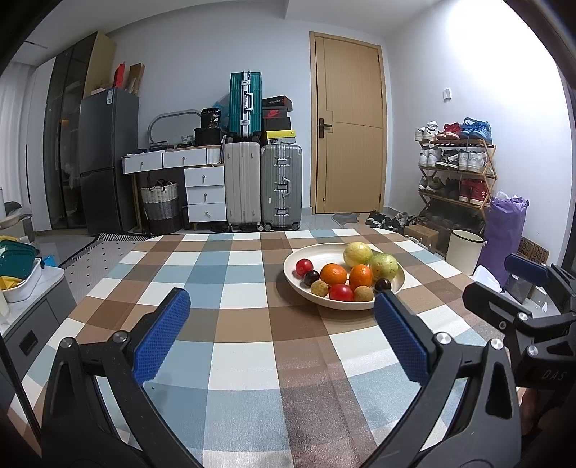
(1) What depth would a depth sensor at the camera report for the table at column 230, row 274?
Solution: 0.36 m.
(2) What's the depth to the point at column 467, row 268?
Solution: 0.93 m.
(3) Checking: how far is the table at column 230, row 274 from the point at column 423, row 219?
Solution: 1.71 m.
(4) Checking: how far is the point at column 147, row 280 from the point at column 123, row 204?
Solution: 1.87 m.
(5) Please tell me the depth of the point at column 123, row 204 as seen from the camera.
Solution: 1.68 m.
